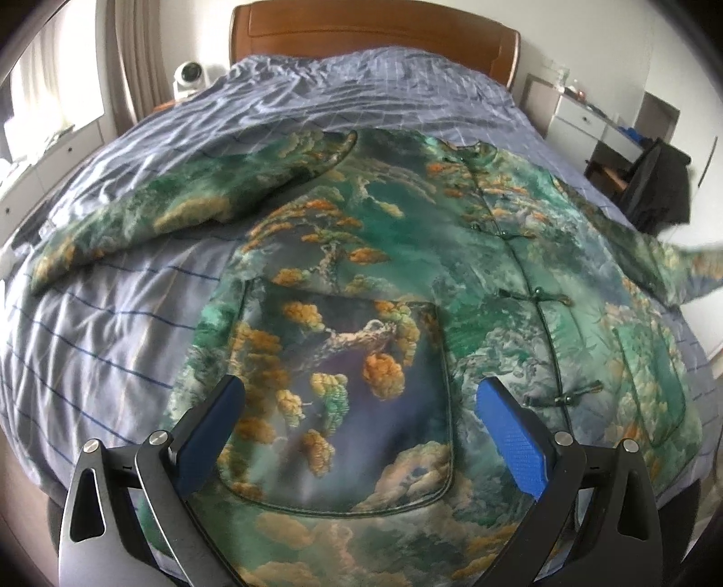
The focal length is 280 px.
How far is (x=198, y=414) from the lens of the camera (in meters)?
0.076

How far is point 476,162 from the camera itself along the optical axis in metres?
0.409

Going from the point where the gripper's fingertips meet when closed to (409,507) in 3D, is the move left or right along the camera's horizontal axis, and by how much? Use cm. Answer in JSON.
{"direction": "right", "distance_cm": 2.6}

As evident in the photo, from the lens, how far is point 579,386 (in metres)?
0.155

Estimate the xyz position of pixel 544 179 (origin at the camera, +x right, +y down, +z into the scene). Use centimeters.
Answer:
(33.5, -21.8, 38.9)

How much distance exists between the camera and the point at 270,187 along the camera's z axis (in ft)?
0.863

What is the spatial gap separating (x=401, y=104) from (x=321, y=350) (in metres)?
0.869

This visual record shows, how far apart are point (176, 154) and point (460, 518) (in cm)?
56.1

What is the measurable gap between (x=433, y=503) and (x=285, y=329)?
136 millimetres

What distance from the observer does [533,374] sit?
0.163m

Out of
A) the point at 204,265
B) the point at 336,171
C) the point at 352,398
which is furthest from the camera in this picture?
the point at 336,171

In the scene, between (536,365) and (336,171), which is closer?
(536,365)

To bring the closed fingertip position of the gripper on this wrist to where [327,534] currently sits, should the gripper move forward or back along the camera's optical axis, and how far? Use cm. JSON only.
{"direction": "back", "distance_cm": 2.8}

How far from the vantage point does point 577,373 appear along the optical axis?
16.2 cm

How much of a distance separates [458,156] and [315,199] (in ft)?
0.945

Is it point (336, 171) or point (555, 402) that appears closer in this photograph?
point (555, 402)

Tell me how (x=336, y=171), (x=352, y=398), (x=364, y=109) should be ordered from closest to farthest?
(x=352, y=398), (x=336, y=171), (x=364, y=109)

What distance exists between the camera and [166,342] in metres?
0.180

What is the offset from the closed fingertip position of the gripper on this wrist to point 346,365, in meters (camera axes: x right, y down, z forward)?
(-0.007, 0.004, 0.030)

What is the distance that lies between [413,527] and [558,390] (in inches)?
5.41

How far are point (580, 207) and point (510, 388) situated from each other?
410mm

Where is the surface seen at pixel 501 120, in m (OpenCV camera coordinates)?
(0.549, -0.693, 0.810)

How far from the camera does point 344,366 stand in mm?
160

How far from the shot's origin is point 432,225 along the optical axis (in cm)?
26.3

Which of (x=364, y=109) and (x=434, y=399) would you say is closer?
(x=434, y=399)

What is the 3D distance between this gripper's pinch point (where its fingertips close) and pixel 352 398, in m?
0.027

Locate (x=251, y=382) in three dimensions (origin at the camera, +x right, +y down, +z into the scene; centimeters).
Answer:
(-6.2, 4.8, 14.8)
